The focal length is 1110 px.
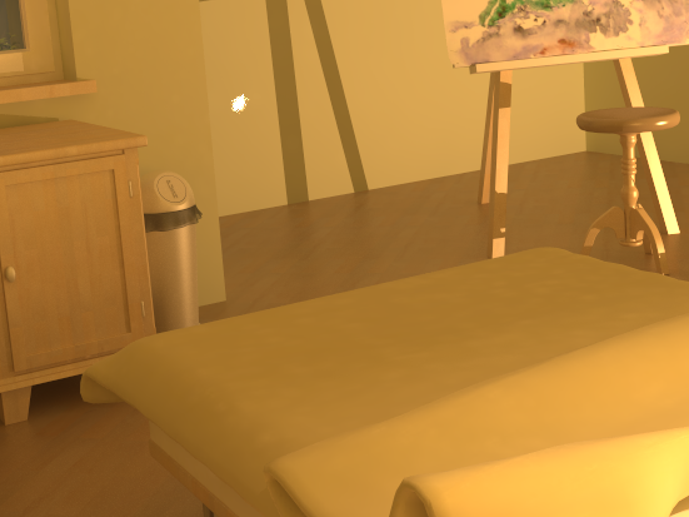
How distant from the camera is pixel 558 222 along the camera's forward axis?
4.85m

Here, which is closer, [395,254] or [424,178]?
[395,254]

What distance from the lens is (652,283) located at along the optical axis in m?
2.34

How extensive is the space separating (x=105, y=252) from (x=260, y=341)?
1.00 meters

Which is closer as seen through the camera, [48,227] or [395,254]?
[48,227]

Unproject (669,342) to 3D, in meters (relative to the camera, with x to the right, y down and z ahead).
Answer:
(0.51, 0.13, 1.81)

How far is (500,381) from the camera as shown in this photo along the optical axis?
1671 millimetres

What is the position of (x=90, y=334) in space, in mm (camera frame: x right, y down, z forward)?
(-694, 209, 3008)

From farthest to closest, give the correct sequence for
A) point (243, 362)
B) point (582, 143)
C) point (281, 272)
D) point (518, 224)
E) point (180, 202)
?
point (582, 143), point (518, 224), point (281, 272), point (180, 202), point (243, 362)

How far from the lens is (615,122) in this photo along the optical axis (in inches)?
151

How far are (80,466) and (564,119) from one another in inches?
176

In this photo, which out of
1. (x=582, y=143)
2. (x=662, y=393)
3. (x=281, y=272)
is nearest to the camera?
(x=662, y=393)

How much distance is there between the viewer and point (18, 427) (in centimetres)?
291

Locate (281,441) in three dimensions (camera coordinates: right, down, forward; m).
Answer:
(-0.09, 0.27, 1.67)

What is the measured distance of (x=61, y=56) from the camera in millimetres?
3647

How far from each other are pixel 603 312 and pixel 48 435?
1470 millimetres

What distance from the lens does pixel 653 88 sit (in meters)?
6.08

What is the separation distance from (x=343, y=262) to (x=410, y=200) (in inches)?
47.0

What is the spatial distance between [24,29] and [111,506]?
71.1 inches

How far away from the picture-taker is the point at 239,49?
535 centimetres

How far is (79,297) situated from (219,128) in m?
2.51

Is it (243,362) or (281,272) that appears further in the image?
(281,272)

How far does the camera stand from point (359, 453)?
4.97ft
